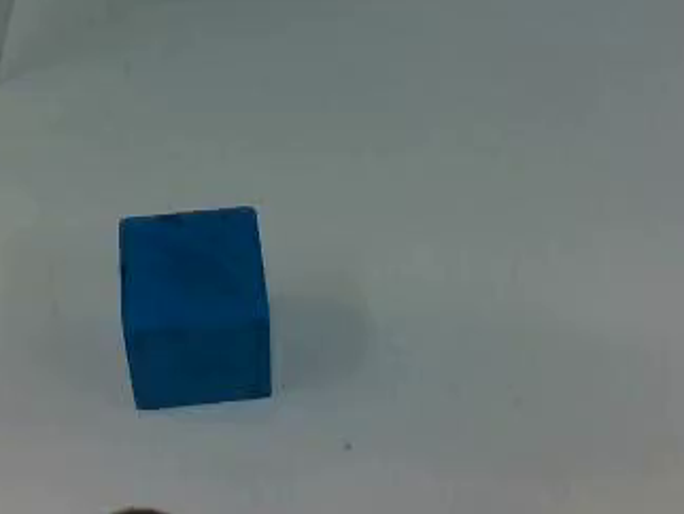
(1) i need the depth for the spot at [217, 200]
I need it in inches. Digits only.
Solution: 20.6
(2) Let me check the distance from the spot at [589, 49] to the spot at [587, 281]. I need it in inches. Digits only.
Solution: 5.2
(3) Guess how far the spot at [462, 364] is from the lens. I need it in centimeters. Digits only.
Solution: 47.4
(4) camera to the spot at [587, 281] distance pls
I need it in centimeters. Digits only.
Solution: 49.9
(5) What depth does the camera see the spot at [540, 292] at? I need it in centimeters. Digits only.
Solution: 49.6
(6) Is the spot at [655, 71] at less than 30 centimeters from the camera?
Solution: no
